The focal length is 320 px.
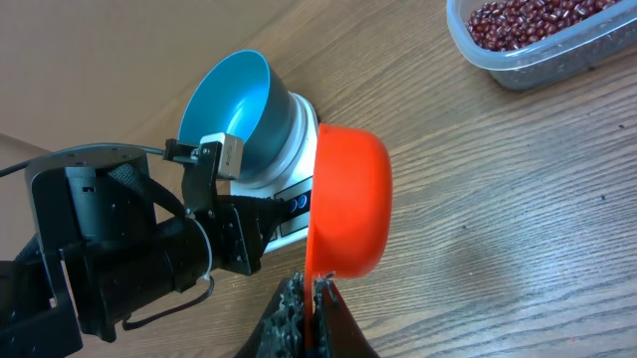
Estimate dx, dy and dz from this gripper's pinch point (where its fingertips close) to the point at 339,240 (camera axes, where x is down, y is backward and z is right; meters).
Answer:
(-0.016, -0.005, 0.008)

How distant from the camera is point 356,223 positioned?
100 mm

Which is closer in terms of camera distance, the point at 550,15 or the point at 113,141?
the point at 550,15

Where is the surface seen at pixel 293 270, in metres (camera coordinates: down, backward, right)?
(0.109, -0.377, -0.026)

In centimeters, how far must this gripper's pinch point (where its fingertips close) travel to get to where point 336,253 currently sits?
1.4

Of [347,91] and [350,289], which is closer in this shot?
[350,289]

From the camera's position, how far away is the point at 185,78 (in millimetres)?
703

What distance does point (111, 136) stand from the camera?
83.9 cm

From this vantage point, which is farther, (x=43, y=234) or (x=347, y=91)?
(x=347, y=91)

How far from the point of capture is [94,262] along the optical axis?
21.2 cm

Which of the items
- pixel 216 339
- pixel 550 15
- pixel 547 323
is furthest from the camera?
pixel 216 339

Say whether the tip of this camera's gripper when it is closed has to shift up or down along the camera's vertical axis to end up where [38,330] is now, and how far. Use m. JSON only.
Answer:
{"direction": "down", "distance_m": 0.055}

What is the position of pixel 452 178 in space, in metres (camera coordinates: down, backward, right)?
(0.001, -0.305, 0.129)

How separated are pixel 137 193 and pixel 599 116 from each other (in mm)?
352

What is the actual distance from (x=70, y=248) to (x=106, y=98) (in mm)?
658

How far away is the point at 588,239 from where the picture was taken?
232 millimetres

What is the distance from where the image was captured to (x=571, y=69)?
0.262 metres

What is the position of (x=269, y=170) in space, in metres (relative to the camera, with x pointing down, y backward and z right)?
(-0.009, -0.400, -0.057)

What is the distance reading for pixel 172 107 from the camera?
724 mm

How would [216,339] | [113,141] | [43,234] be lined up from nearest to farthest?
[43,234] < [216,339] < [113,141]

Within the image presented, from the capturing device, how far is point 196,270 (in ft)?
0.892

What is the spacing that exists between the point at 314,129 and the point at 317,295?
0.336 meters

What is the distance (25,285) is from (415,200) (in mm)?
309

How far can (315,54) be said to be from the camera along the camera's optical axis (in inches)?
19.36

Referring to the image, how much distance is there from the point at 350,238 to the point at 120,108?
833mm

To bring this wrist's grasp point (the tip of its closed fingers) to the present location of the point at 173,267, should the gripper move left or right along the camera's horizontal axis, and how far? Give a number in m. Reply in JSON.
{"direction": "left", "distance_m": 0.112}

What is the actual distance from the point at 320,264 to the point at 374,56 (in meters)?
0.374
